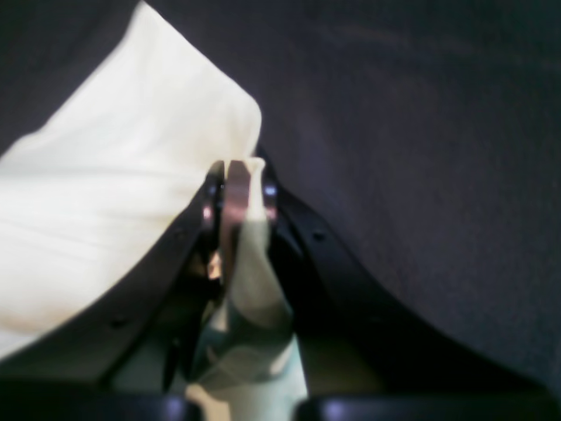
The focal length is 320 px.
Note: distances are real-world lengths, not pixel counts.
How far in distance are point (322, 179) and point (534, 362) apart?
0.142m

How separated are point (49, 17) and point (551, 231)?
1.064ft

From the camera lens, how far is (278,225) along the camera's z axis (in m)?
0.094

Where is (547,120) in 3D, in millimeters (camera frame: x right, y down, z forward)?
(141, -48, 184)

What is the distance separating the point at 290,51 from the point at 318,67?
0.019 meters

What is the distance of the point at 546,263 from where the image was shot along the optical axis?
0.179 m

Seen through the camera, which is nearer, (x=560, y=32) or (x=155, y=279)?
(x=155, y=279)

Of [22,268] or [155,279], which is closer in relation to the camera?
[155,279]

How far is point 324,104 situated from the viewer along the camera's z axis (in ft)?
0.621

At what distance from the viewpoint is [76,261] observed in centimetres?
14.3

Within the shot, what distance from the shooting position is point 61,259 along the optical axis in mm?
143

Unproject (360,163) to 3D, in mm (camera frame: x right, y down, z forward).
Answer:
(44, -26, 186)

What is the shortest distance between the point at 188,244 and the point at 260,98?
134mm

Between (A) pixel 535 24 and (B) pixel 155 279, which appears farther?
(A) pixel 535 24

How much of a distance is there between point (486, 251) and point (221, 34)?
0.641 ft

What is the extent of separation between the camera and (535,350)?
0.176 m

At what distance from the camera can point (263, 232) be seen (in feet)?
0.317

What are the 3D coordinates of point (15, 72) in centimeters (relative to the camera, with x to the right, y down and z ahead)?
(-17.6, -9.2, 19.5)

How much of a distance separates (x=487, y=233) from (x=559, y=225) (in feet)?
0.117

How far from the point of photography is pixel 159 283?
6.6 cm

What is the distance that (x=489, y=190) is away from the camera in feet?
0.598
